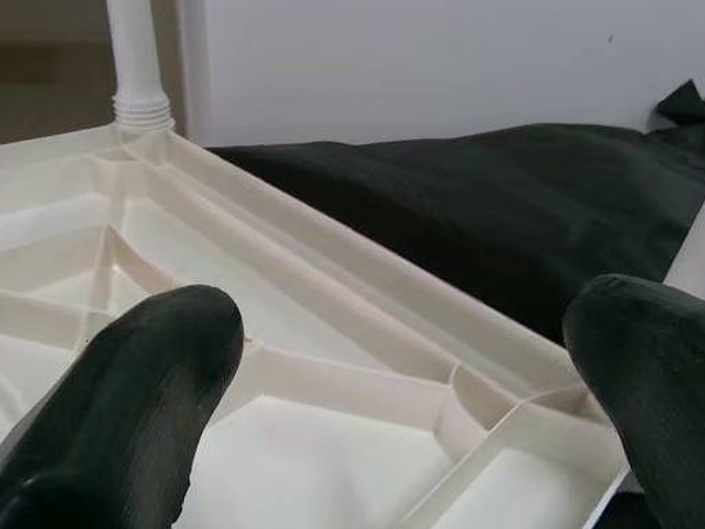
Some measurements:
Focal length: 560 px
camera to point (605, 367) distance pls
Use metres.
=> 0.088
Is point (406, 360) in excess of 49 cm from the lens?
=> No
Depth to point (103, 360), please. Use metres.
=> 0.068
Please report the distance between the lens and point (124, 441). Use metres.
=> 0.060
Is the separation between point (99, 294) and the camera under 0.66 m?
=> Yes
